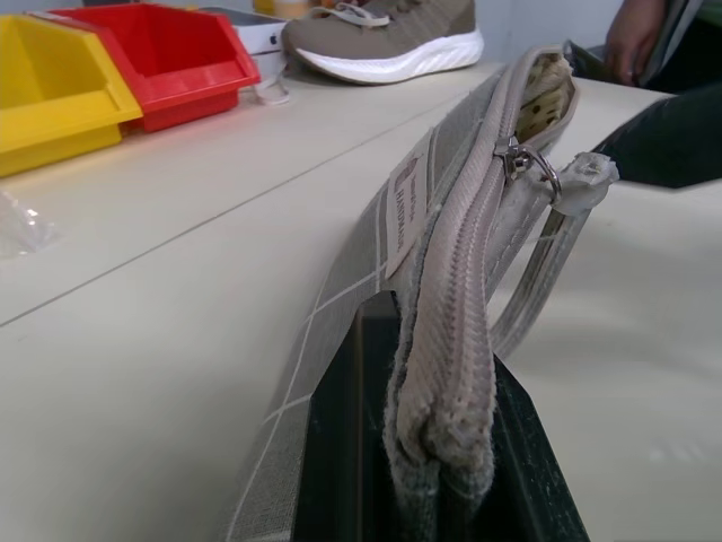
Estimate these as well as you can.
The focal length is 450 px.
Does the spot at (654, 375) or the spot at (59, 122) sit farther from the camera? Reply in plain English. The farther one is the spot at (59, 122).
In this picture, how far from the camera is the spot at (702, 385)? Reply in plain English. Close to 6.9 inches.
Estimate depth: the spot at (46, 28). Reply in plain English. About 14.2 inches.
Which is closest to the camera between the spot at (208, 95) and the spot at (139, 274)? Reply in plain English. The spot at (139, 274), it seems.
What's the camera's distance to the spot at (203, 124)? Reply in plain English. Roughly 15.9 inches.
What is the direct line distance between the spot at (654, 375) and the spot at (702, 385)? Reply in plain English. Just about 0.7 inches.
